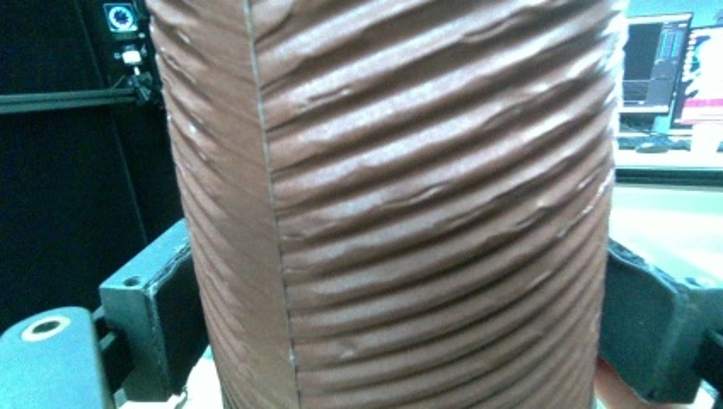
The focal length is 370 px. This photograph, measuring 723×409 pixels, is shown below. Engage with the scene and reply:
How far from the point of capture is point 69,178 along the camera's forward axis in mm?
974

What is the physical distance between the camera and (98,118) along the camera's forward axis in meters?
1.03

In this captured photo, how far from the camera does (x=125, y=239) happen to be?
3.670 feet

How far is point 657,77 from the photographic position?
141.5 cm

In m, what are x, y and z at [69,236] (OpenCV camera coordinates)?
(-0.777, 0.085, 0.980)

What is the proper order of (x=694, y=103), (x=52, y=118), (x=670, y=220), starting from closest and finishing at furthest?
1. (x=52, y=118)
2. (x=670, y=220)
3. (x=694, y=103)

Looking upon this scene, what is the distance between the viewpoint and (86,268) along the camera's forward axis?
1021mm

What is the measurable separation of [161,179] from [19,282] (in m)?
0.45

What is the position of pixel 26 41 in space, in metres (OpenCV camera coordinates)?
(-0.801, -0.390, 0.885)

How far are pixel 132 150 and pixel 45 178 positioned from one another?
242 millimetres

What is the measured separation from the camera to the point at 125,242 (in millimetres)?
1119

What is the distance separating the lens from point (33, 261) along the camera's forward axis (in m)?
0.91

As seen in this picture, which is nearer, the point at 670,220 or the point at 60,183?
the point at 60,183

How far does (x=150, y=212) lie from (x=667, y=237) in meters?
1.72

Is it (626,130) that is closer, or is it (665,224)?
(665,224)

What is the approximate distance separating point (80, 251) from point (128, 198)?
19.6cm

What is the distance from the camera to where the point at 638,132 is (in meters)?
1.47
